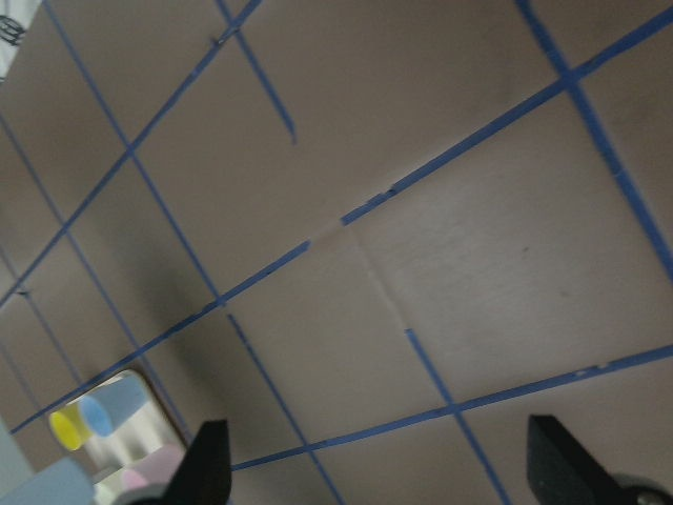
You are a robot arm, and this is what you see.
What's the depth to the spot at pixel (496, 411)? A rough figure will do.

Estimated at 51 centimetres.

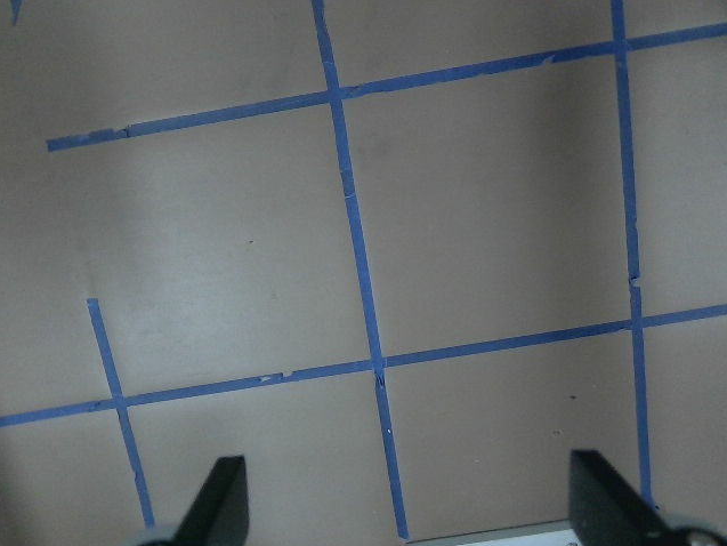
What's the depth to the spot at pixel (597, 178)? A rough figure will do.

Estimated at 46 centimetres.

